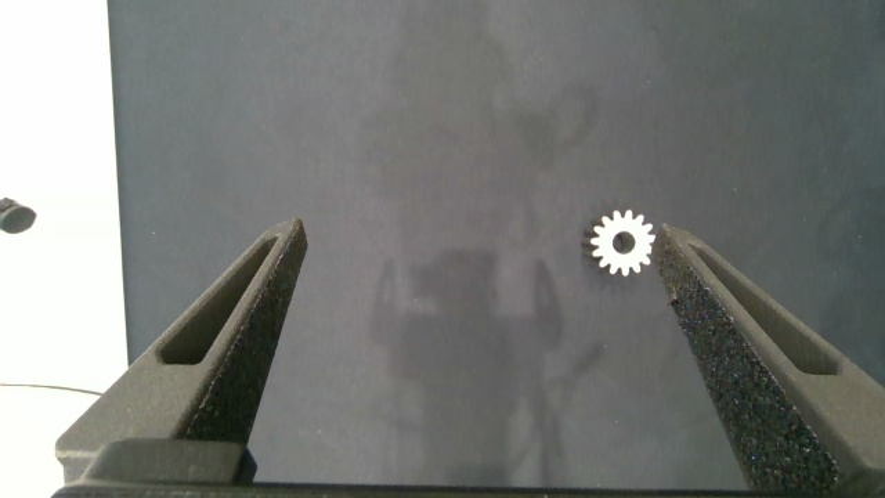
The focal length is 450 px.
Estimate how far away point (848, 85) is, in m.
0.309
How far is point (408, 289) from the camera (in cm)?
32.4
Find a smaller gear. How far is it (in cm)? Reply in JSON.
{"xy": [622, 241], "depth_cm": 30.5}
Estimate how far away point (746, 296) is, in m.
0.097
